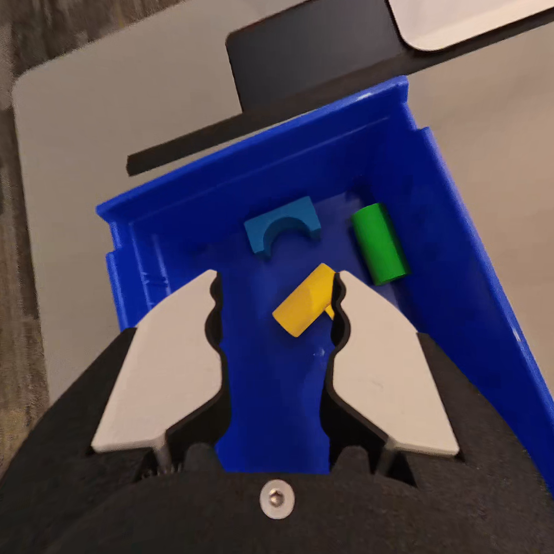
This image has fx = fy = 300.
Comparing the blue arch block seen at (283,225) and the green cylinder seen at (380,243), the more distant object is the blue arch block.
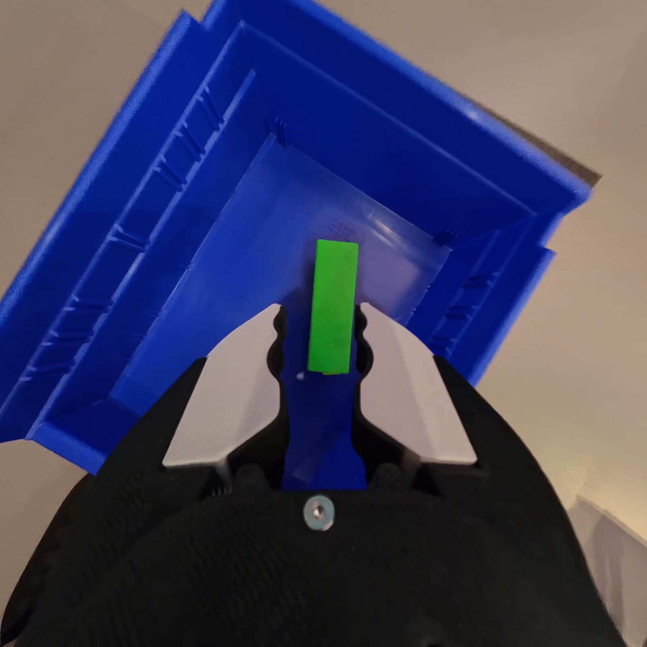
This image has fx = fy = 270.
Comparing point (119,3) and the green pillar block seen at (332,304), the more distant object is point (119,3).
